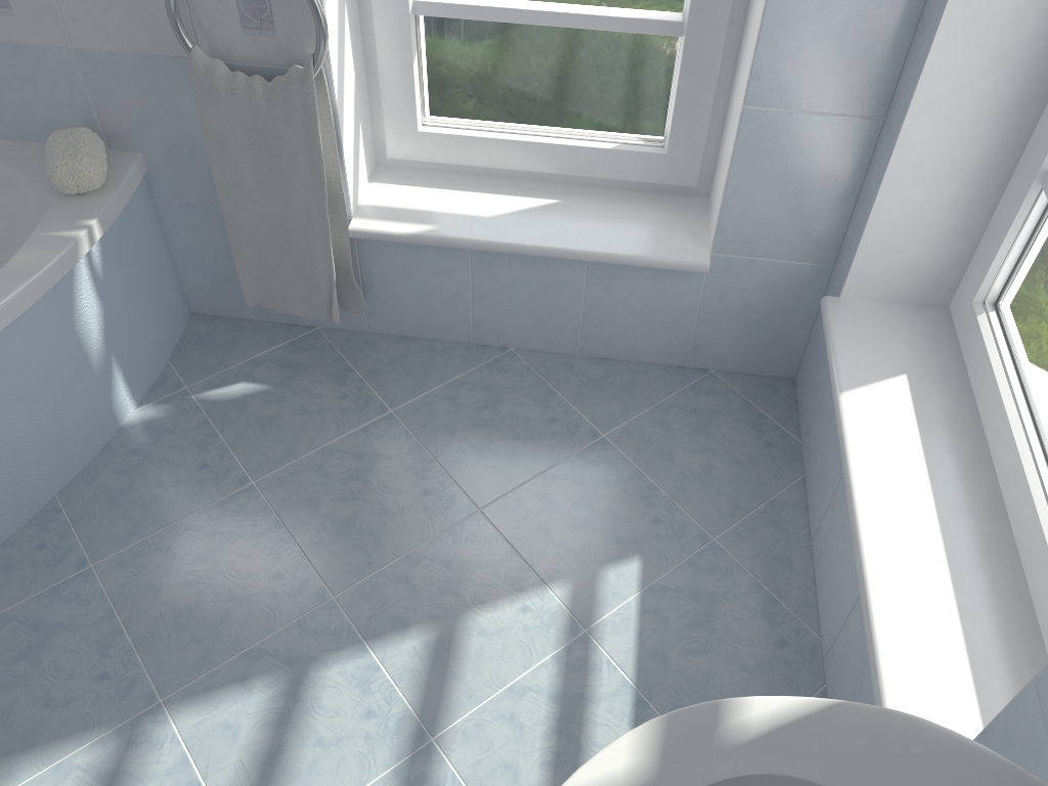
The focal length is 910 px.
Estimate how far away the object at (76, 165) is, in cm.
179.2
